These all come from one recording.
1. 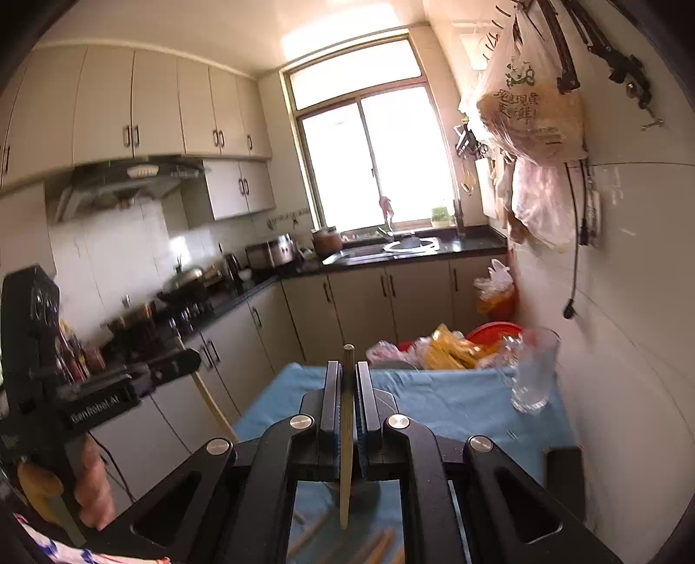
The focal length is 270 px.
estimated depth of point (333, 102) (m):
1.7
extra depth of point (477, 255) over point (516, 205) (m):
0.7
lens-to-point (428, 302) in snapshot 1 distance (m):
1.5
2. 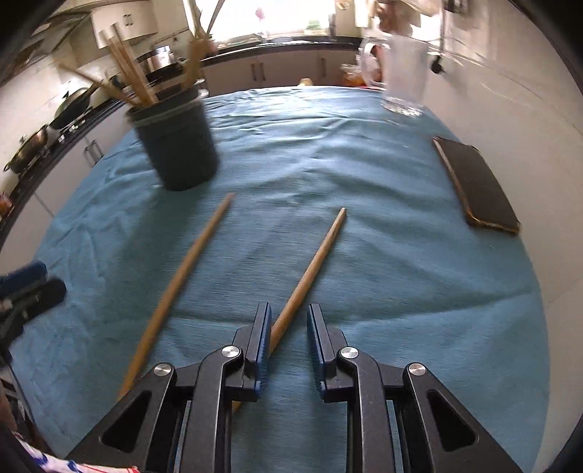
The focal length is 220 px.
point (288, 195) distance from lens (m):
0.2
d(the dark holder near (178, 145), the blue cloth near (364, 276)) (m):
0.2
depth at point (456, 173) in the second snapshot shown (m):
0.2
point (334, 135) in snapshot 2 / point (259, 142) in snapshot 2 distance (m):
0.1
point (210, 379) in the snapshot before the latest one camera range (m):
1.2
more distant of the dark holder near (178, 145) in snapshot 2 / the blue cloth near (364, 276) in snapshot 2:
dark holder
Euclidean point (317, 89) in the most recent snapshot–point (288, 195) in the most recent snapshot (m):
0.4
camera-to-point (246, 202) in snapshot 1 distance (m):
1.8
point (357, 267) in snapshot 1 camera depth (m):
1.6
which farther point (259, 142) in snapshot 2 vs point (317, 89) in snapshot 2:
point (317, 89) in snapshot 2
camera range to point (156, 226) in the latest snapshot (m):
0.2
